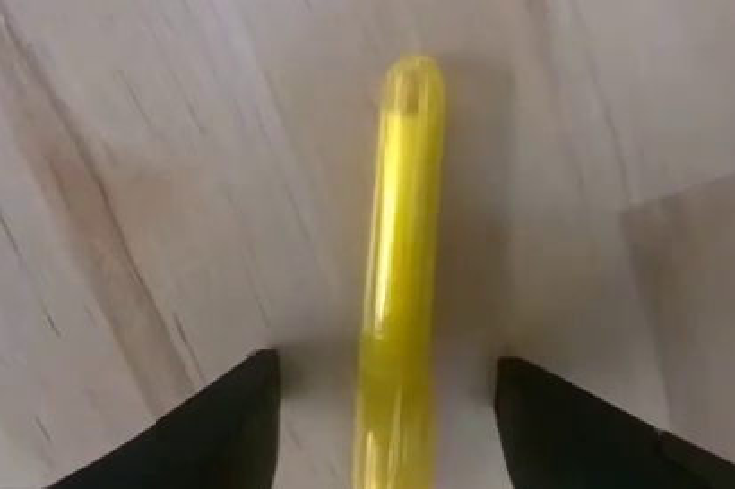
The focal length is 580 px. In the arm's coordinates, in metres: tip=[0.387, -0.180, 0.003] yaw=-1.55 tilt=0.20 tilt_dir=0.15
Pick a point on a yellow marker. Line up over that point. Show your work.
Yellow marker: at (400, 296)
Spot straight below the gripper: (400, 383)
Error right in the image ~ -0.001 m
Error up in the image ~ 0.019 m
Image right, in the arm's axes = (cos(yaw), sin(yaw)) = (cos(-1.55), sin(-1.55)) = (0.021, -1.000)
Image up, in the arm's axes = (-sin(yaw), cos(yaw)) = (1.000, 0.021)
Move = error right * image right + error up * image up = -0.001 * (0.021, -1.000) + 0.019 * (1.000, 0.021) = (0.019, 0.001) m
Goal = tip + move = (0.387, -0.180) + (0.019, 0.001) = (0.406, -0.179) m
Length of the move = sqrt(0.019**2 + 0.001**2) = 0.019 m
Lined up before the move (within 0.02 m)? 0.019 < 0.02, so yes
